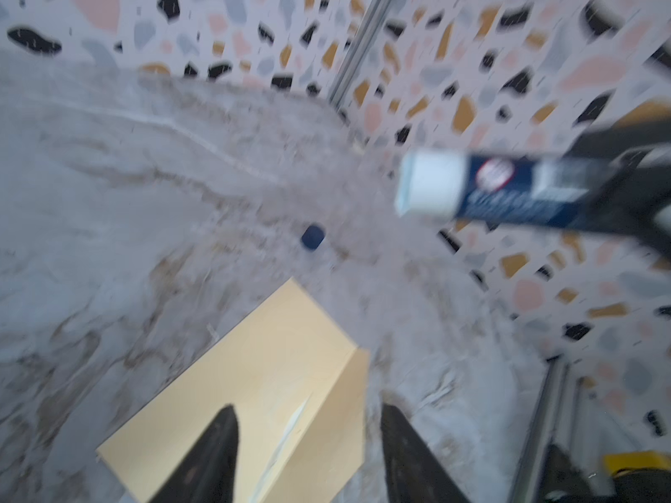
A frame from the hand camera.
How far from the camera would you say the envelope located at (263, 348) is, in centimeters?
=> ~26.9 cm
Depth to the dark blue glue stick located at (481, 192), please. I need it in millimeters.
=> ~105 mm
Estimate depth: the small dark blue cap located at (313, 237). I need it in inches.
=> ~14.4 in
